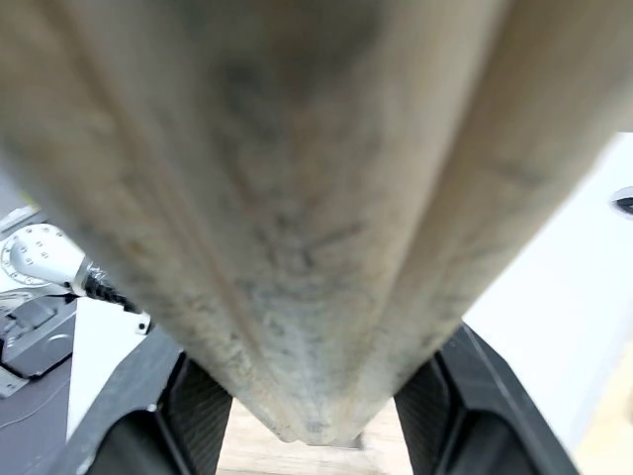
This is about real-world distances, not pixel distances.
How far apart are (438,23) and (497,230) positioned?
0.03 m

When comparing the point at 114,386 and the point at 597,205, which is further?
the point at 597,205

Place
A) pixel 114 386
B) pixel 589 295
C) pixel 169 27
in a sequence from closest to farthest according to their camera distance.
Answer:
pixel 169 27, pixel 114 386, pixel 589 295

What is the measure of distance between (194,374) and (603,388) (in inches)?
9.36

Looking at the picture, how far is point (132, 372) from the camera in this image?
6.1 cm

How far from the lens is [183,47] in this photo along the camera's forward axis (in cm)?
3.1

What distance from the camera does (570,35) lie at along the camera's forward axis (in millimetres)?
30

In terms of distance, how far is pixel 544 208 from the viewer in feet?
0.14

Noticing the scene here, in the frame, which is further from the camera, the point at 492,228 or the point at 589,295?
the point at 589,295

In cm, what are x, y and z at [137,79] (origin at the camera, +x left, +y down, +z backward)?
(1.9, -1.9, -3.3)

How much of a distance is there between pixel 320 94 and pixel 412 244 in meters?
0.03

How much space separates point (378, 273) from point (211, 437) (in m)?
0.06

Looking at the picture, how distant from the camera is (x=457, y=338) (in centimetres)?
6.4

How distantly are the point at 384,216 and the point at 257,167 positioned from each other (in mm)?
18

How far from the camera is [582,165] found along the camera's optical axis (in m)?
0.04

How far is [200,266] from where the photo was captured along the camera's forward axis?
48mm

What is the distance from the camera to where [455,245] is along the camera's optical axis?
0.147 ft

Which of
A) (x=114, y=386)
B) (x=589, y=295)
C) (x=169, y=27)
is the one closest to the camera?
(x=169, y=27)

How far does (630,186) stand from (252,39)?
0.39 meters

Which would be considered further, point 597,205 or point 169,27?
point 597,205

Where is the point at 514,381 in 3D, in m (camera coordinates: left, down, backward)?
(-0.038, 0.024, -0.058)

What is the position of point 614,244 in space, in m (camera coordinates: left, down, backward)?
(-0.245, -0.009, -0.243)

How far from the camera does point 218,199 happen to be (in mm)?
40
